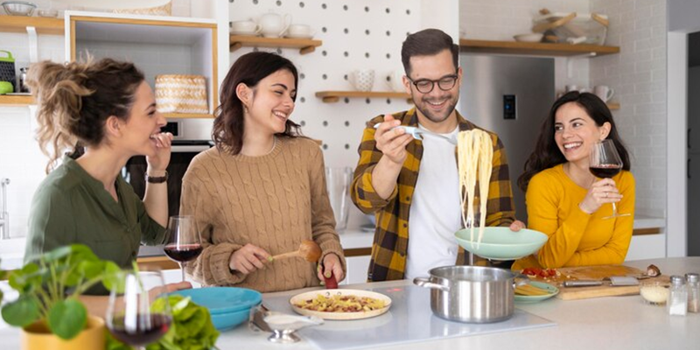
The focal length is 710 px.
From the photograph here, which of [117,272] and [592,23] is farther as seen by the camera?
[592,23]

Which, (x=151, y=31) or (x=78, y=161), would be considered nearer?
(x=78, y=161)

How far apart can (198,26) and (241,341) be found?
8.25 feet

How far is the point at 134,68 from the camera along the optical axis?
1.99 m

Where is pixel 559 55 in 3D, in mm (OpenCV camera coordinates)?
(1639, -934, 5562)

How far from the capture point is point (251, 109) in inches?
95.0

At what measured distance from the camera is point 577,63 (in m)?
5.68

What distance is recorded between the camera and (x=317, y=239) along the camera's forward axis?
2504 millimetres

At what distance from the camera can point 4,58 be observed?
368cm

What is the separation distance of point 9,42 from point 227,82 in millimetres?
2109

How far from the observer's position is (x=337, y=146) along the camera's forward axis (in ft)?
14.7

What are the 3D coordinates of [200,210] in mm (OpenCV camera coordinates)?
(-492, 117, 2344)

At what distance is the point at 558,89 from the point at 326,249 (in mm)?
3702

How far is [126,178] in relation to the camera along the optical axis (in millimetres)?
3656

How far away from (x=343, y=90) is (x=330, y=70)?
0.15 meters

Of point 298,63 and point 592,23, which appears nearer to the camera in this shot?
point 298,63

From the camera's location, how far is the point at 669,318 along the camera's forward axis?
191 centimetres

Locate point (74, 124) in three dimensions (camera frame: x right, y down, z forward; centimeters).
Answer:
(-71, -13, 184)

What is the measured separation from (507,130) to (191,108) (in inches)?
84.3

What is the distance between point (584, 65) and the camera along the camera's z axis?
570cm

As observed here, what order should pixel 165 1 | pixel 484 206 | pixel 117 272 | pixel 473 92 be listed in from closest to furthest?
pixel 117 272 < pixel 165 1 < pixel 484 206 < pixel 473 92

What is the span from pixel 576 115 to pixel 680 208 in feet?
9.14

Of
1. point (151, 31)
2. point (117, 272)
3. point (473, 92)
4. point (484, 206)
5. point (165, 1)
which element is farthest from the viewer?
point (473, 92)
